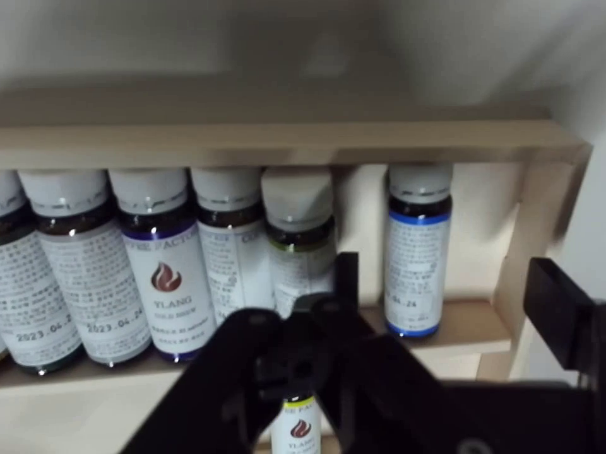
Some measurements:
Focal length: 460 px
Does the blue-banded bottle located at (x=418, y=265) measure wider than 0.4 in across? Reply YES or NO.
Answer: YES.
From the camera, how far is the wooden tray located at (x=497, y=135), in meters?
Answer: 0.151 m.
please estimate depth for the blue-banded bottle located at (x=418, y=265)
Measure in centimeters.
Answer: 16.6 cm.
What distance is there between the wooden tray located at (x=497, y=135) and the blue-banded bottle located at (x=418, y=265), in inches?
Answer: 2.0 in.
